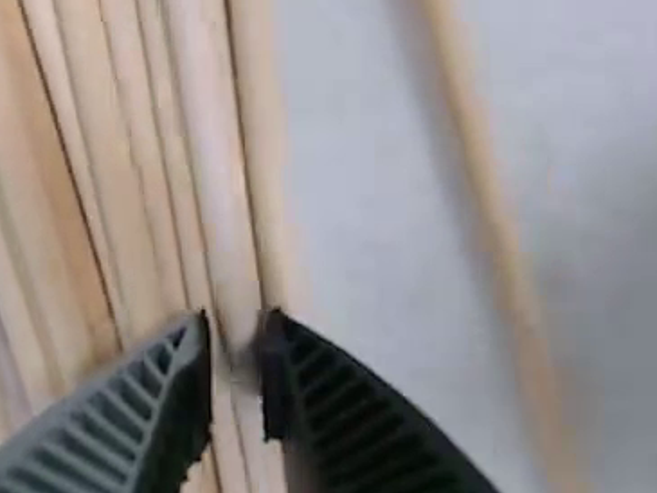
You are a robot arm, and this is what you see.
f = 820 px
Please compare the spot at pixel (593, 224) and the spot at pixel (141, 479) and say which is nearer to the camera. The spot at pixel (141, 479) is closest.
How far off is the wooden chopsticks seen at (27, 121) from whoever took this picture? Somewhere near 13.6 cm.
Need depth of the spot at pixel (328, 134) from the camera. 12.9 cm from the camera.
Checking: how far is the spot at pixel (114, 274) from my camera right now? Depth: 14.8 cm.
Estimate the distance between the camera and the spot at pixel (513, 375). Its depth is about 14.8 cm.
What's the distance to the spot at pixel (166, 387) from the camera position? 12.9 cm or so.
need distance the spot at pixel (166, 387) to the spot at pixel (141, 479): Roughly 1.8 cm.
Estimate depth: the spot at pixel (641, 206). 13.6 cm, roughly.
